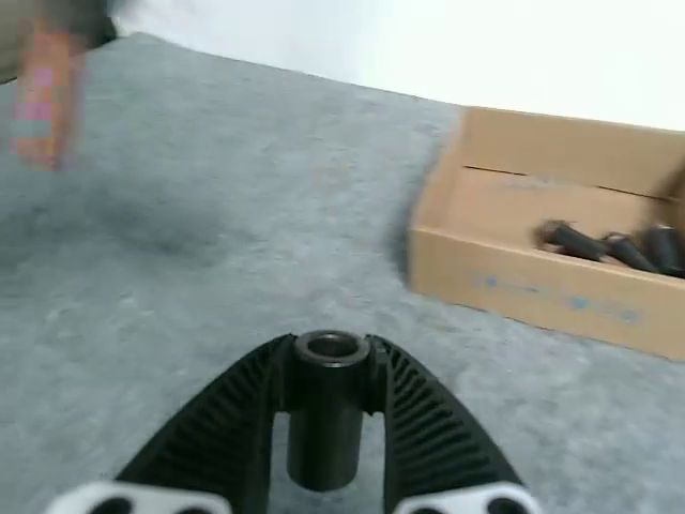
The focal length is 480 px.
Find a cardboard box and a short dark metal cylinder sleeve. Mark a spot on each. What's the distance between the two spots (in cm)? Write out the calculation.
Cardboard box: at (512, 171), depth: about 36.8 cm
Short dark metal cylinder sleeve: at (329, 364), depth: about 11.0 cm
Difference in the image plane: about 15.5 cm
Depth difference = 36.8 - 11.0 = 25.8 cm
Distance = sqrt(difference in the image plane^2 + depth difference^2) = sqrt(15.5^2 + 25.8^2) = 30.1 cm
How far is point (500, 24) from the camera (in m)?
0.419
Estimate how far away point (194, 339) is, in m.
0.266
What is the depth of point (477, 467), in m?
0.082
